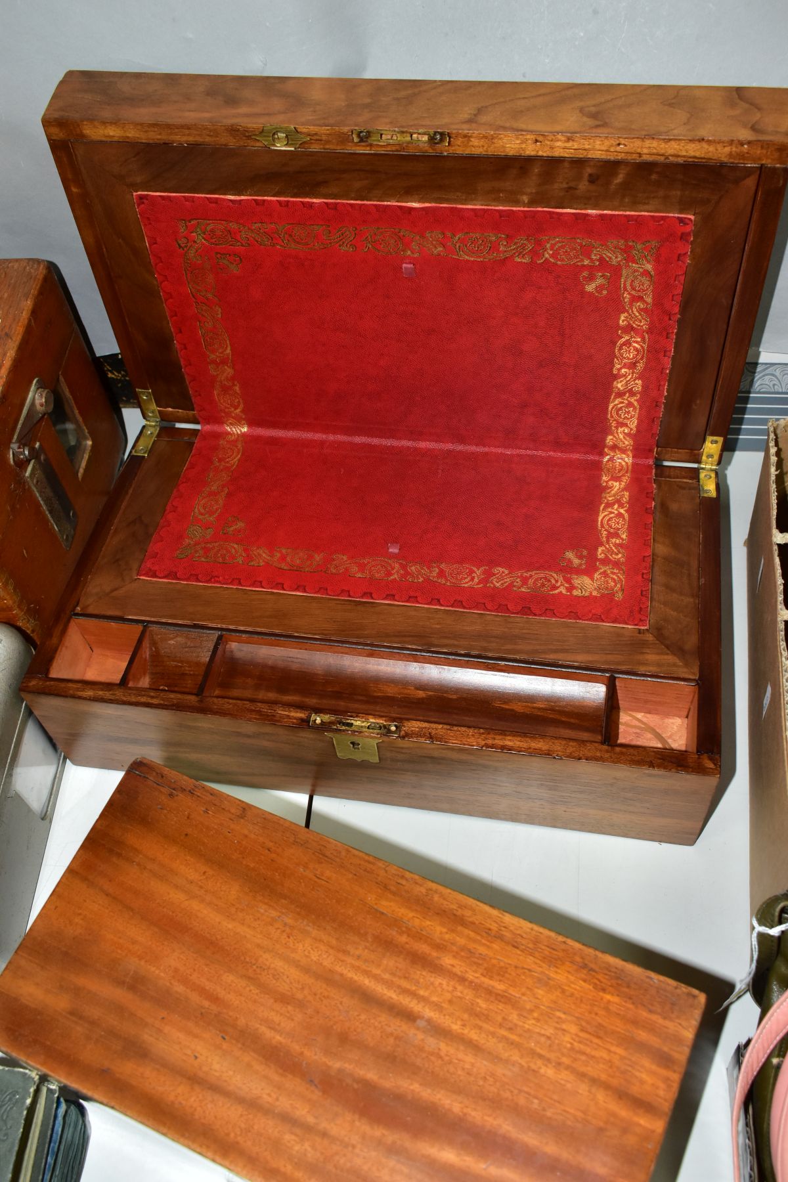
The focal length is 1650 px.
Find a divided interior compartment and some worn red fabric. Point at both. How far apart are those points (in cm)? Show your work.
Divided interior compartment: pixel (381, 683), depth ~ 95.2 cm
Worn red fabric: pixel (419, 401), depth ~ 98.0 cm
Difference in the image plane ~ 16.8 cm
Depth difference = 98.0 - 95.2 = 2.8 cm
Straight-line distance = sqrt(difference in the image plane**2 + depth difference**2) = sqrt(16.8**2 + 2.8**2) = 17.0 cm
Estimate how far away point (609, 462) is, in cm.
97.7
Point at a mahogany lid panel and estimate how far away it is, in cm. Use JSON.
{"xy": [425, 181], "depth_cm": 88.1}
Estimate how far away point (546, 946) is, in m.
0.792
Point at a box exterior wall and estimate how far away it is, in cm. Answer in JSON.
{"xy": [394, 773], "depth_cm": 92.4}
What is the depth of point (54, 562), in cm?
96.8
